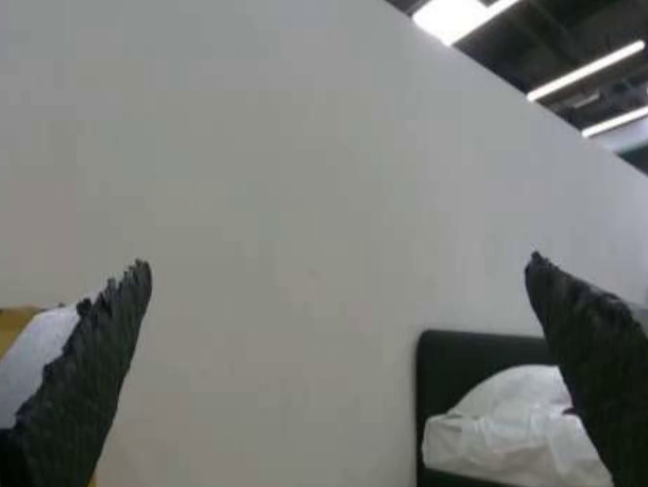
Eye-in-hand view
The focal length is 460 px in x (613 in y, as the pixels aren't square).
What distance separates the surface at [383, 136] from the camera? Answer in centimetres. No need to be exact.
237cm

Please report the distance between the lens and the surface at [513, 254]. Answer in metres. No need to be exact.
3.01m

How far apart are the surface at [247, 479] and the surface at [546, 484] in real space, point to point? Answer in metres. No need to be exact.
1.17m

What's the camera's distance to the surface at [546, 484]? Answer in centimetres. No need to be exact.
181cm

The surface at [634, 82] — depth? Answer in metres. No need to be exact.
6.61m

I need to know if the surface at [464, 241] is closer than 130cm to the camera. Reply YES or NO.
NO

